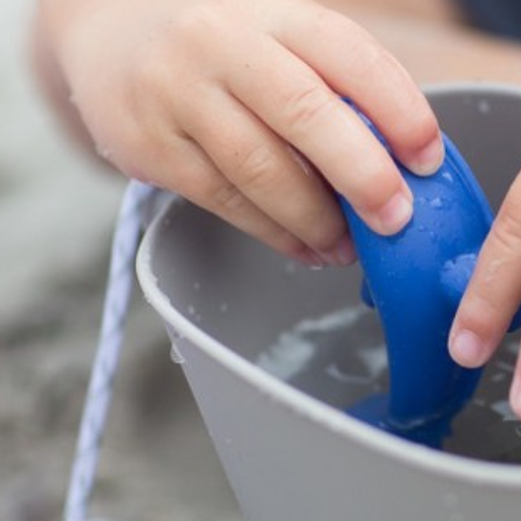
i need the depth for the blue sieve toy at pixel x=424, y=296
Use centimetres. 57.7cm
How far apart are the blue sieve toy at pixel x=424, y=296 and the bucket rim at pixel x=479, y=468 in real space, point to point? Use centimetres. 8.8cm
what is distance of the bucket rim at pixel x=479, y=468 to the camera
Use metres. 0.501m
